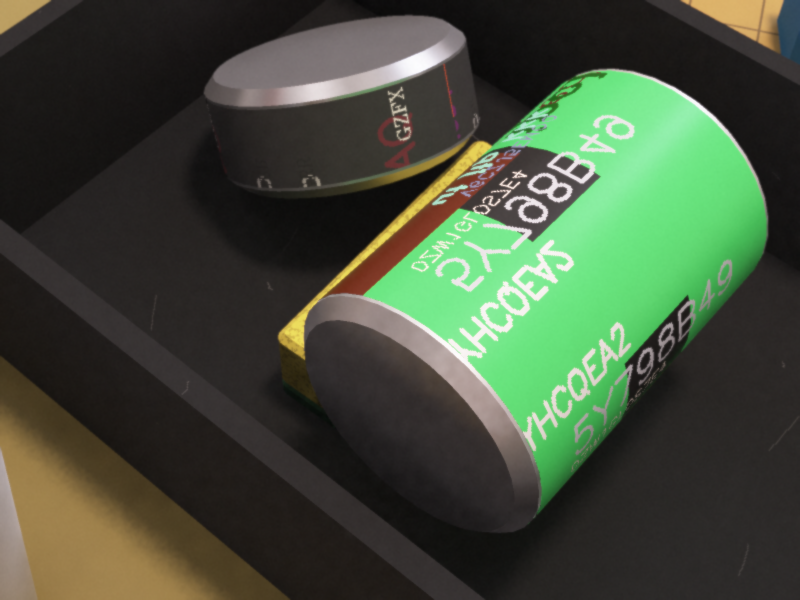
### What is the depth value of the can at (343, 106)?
roughly 38.9 centimetres

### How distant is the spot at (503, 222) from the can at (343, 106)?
roughly 9.3 centimetres

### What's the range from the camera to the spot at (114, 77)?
roughly 43.7 centimetres

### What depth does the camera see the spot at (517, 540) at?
roughly 38.3 centimetres

